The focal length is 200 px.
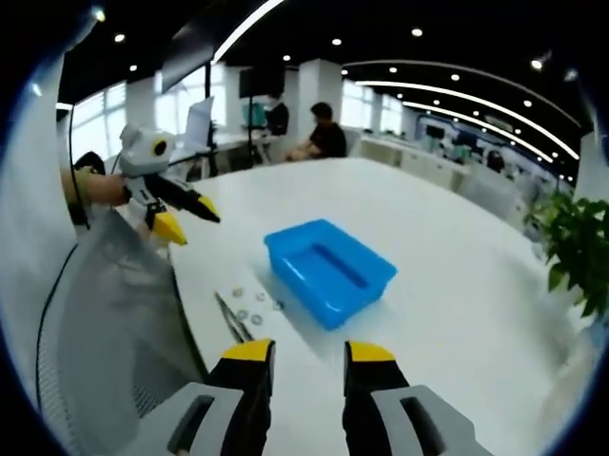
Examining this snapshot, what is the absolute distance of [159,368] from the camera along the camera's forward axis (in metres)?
0.163

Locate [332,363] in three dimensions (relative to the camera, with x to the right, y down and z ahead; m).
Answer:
(0.029, 0.137, 0.197)

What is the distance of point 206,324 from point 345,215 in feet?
1.288

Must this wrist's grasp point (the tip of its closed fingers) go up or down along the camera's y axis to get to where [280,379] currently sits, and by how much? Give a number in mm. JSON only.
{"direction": "down", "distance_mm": 85}

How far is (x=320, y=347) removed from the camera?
21.5 centimetres

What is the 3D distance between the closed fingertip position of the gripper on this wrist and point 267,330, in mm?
126

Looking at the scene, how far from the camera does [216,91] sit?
2.579 meters

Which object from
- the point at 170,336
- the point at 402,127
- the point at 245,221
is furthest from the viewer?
the point at 402,127

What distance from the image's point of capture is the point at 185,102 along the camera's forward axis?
7.722ft

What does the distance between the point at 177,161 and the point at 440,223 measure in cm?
93.8

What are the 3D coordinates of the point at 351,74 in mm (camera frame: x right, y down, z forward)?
(1033, -3913, 3402)

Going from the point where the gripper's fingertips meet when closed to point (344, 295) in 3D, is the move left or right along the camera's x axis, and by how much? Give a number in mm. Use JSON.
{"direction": "right", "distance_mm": 50}

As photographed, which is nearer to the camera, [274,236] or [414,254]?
[274,236]

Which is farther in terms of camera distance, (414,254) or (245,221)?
(245,221)

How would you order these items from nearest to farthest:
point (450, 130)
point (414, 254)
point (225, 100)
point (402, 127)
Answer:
point (414, 254), point (225, 100), point (450, 130), point (402, 127)

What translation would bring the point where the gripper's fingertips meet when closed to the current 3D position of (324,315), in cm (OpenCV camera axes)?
(1.6, 2.3, 9.5)

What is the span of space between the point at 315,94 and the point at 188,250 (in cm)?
372.1

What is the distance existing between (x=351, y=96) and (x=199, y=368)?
5259 mm

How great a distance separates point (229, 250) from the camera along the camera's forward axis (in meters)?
0.353

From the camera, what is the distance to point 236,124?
3134 millimetres

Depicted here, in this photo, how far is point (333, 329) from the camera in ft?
0.758

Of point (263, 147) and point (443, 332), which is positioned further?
point (263, 147)

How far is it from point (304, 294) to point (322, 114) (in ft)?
6.426

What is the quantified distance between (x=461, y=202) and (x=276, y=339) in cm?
94.0

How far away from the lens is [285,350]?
0.686 feet

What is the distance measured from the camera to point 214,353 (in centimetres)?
19.2

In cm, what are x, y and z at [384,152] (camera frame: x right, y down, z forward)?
(137.9, -159.5, 314.2)
